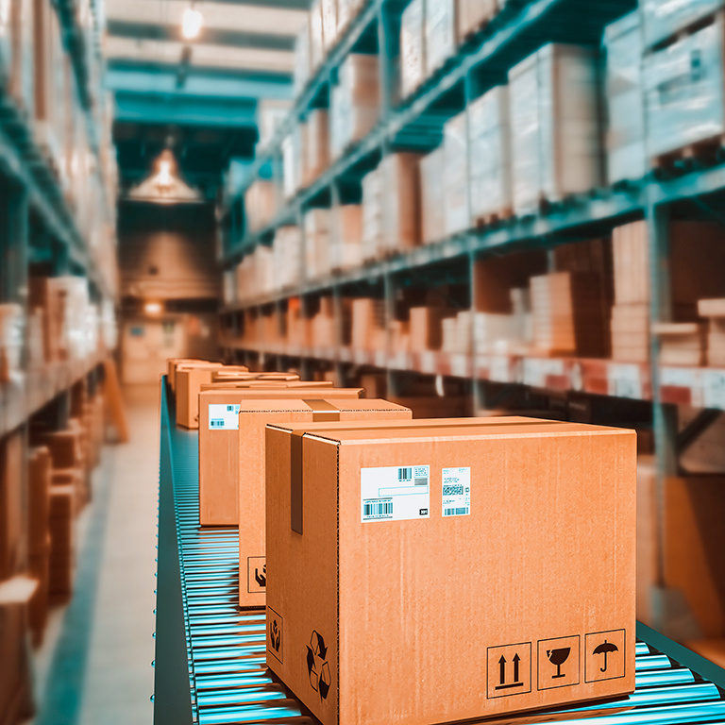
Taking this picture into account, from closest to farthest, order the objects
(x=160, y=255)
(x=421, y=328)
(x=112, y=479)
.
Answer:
(x=421, y=328), (x=112, y=479), (x=160, y=255)

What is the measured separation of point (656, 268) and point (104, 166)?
706cm

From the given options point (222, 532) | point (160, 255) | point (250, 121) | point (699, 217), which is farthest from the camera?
point (160, 255)

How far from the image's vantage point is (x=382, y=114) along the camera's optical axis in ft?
13.9

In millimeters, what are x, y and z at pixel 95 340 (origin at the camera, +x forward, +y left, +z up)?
(7473, 2800, 233)

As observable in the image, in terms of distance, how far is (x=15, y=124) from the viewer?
225cm

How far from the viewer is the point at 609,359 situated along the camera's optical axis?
2.52 meters

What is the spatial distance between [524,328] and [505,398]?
1.01m

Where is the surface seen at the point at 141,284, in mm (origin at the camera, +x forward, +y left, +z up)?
(15102, 4698, 1653)

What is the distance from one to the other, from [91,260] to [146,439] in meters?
4.00

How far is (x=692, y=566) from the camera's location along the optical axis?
218 centimetres

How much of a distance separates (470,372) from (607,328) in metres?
0.69

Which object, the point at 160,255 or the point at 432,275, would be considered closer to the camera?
the point at 432,275

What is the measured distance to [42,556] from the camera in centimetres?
373

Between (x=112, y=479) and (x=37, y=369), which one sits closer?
(x=37, y=369)

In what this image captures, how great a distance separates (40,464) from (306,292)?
335 centimetres

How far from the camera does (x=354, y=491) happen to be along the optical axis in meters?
0.82

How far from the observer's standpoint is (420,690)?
2.75 ft

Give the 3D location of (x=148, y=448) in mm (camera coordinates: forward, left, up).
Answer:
(9148, 2749, -1110)

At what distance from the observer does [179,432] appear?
11.3 feet

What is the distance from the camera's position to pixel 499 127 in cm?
287

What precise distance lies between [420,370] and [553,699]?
296cm

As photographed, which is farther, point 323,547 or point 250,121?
point 250,121
